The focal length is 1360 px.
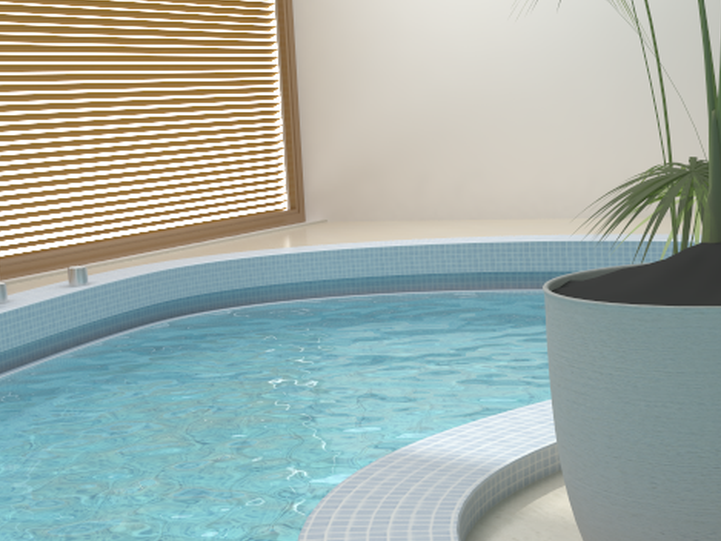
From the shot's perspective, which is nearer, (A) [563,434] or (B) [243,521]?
(A) [563,434]

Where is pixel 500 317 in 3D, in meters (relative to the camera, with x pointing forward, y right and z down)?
(8.08, 0.82, 0.28)

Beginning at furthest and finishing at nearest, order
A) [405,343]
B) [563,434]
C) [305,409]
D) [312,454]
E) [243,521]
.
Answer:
1. [405,343]
2. [305,409]
3. [312,454]
4. [243,521]
5. [563,434]

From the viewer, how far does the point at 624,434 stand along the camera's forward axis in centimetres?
239

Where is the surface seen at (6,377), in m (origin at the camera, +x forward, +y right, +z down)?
(6.98, -1.83, 0.55)

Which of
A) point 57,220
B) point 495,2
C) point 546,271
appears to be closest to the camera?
point 546,271

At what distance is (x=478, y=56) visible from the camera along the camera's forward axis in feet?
38.3

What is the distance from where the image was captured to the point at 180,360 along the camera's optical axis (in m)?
7.20

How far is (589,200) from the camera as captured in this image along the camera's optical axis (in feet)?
37.3

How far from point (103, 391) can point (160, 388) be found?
0.27m

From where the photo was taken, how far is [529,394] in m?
5.92

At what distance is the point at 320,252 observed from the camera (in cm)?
923

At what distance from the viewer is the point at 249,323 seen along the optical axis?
329 inches

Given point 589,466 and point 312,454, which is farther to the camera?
point 312,454

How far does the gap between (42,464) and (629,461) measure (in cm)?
321

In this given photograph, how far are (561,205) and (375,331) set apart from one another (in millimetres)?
4102

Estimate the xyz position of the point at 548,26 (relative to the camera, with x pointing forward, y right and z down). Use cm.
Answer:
(1135, 154, -200)

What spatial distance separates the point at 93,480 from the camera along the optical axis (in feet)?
15.9

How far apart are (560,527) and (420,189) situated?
29.4 feet

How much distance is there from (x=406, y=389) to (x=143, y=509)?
76.8 inches

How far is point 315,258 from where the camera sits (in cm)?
923

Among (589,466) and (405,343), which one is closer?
(589,466)

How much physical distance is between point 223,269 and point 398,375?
2750 millimetres
